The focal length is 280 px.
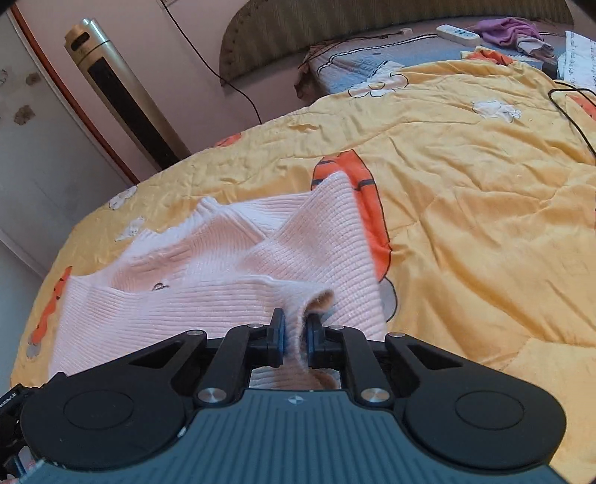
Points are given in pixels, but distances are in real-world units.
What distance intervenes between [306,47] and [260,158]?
89.9 cm

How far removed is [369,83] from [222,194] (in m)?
0.329

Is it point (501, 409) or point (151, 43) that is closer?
point (501, 409)

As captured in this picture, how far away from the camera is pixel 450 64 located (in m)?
0.350

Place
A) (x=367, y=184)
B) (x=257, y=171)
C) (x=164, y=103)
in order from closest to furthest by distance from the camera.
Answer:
(x=367, y=184) < (x=257, y=171) < (x=164, y=103)

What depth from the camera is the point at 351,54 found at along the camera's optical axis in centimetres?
63.8

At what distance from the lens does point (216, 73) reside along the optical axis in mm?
993

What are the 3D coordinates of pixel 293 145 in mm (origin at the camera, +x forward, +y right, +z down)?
(365, -1, -144)

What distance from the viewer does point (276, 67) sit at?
3.250 ft

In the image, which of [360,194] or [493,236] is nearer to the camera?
[493,236]

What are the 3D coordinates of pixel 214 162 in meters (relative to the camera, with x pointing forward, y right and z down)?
(0.440, -0.135, -0.148)

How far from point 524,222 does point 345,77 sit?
591 millimetres

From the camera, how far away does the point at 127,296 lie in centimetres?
27.7

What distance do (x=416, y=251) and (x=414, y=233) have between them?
2.2 cm

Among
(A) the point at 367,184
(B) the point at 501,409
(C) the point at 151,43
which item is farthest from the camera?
(C) the point at 151,43

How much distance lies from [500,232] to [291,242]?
0.163 metres

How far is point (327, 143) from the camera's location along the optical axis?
33.4 cm

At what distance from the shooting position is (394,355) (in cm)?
8.0

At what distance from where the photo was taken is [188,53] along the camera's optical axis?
90.7 cm

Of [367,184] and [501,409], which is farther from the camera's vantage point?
[367,184]

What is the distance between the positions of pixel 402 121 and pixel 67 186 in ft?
4.322

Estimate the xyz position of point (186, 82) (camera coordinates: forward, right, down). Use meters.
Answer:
(1.008, -0.479, -0.746)

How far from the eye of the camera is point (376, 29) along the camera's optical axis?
852 mm
